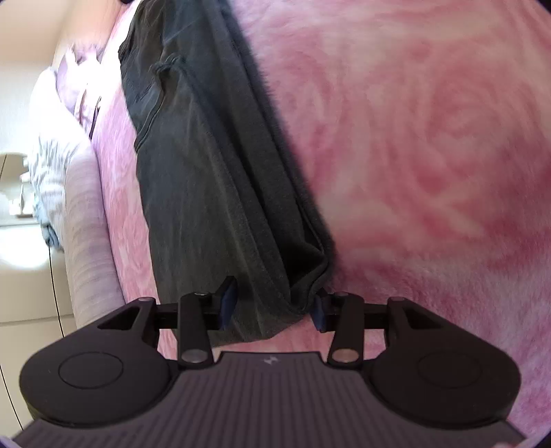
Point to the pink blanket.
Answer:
(430, 145)

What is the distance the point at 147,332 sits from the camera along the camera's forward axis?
0.073 metres

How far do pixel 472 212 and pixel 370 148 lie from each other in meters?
0.057

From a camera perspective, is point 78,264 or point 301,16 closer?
point 301,16

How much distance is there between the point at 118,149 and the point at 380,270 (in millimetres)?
509

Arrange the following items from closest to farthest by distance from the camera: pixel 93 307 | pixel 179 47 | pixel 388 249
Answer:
pixel 388 249 → pixel 179 47 → pixel 93 307

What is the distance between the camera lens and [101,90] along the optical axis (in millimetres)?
626

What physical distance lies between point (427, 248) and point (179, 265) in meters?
0.202

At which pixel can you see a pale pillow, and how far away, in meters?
(82, 220), 0.493 meters

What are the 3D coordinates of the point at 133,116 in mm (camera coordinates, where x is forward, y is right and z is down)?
(328, -216, -168)

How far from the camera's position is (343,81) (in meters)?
0.117

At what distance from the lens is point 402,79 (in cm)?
9.5

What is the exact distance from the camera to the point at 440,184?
0.092 meters

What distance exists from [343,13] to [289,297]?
166 mm

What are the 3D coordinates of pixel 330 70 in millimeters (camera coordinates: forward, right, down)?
(121, 31, -85)

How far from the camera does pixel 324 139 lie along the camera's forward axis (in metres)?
0.130

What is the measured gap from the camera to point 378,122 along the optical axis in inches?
4.25

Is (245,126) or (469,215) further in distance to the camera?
(245,126)

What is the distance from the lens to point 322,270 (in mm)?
130
